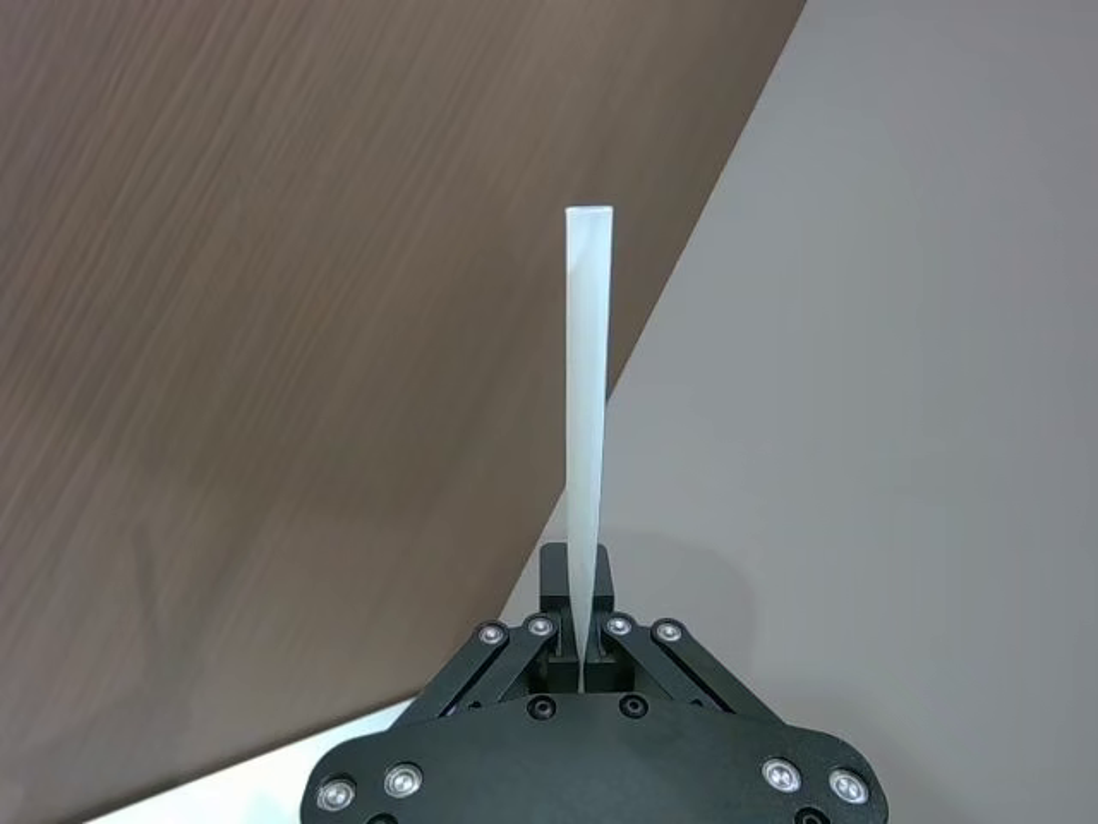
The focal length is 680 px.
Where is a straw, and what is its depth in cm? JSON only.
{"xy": [587, 447], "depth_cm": 15.0}
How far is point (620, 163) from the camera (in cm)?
52.0
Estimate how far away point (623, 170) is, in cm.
52.8
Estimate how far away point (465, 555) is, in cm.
64.0
